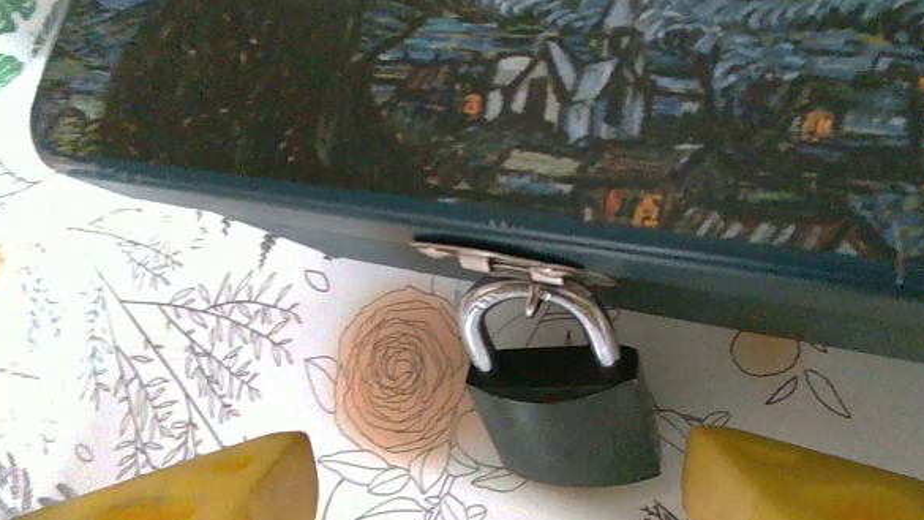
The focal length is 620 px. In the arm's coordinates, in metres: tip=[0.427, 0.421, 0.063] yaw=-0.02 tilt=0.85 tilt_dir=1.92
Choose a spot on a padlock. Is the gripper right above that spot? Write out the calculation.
Padlock: at (563, 414)
Spot straight below the gripper: (538, 458)
Offset right in the picture ≈ 0.007 m
Offset up in the picture ≈ 0.007 m
Picture right, in the arm's axes = (cos(yaw), sin(yaw)) = (cos(-0.02), sin(-0.02)) = (1.000, -0.020)
Picture up, in the arm's axes = (-sin(yaw), cos(yaw)) = (0.020, 1.000)
Move = offset right * picture right + offset up * picture up = 0.007 * (1.000, -0.020) + 0.007 * (0.020, 1.000) = (0.007, 0.007) m
New position = tip + move = (0.427, 0.421) + (0.007, 0.007) = (0.434, 0.428) m
Distance to move = sqrt(0.007^2 + 0.007^2) = 0.010 m
Lined up (within 0.02 m)? 0.010 < 0.02, so yes
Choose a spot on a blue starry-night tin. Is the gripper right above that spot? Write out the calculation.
Blue starry-night tin: at (583, 38)
Spot straight below the gripper: (538, 458)
Offset right in the picture ≈ 0.025 m
Offset up in the picture ≈ 0.046 m
Picture right, in the arm's axes = (cos(yaw), sin(yaw)) = (cos(-0.02), sin(-0.02)) = (1.000, -0.020)
Picture up, in the arm's axes = (-sin(yaw), cos(yaw)) = (0.020, 1.000)
Move = offset right * picture right + offset up * picture up = 0.025 * (1.000, -0.020) + 0.046 * (0.020, 1.000) = (0.026, 0.045) m
New position = tip + move = (0.427, 0.421) + (0.026, 0.045) = (0.453, 0.466) m
Distance to move = sqrt(0.026^2 + 0.045^2) = 0.052 m
Lined up (within 0.02 m)? 0.052 >= 0.02, so no
